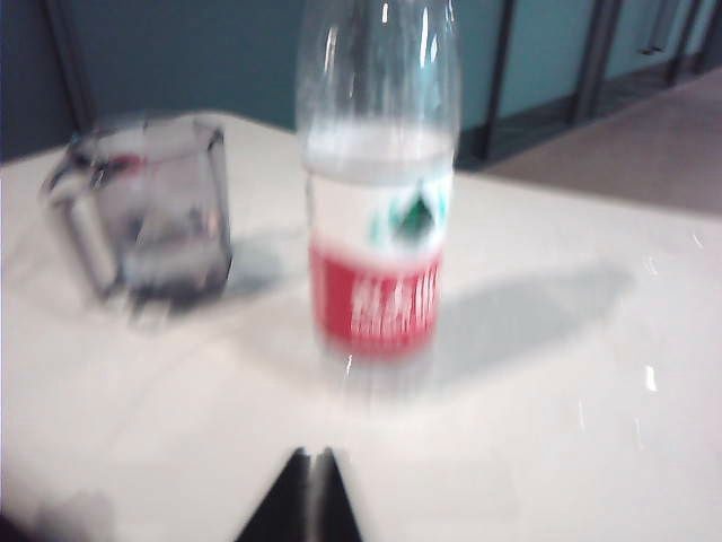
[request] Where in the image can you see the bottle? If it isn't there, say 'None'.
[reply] (378,226)
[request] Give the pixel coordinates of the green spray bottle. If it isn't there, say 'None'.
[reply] None
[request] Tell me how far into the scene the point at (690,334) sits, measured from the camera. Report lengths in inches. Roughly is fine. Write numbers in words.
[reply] Twelve inches.
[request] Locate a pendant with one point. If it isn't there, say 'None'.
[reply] None
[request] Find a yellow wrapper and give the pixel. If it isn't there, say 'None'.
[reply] None
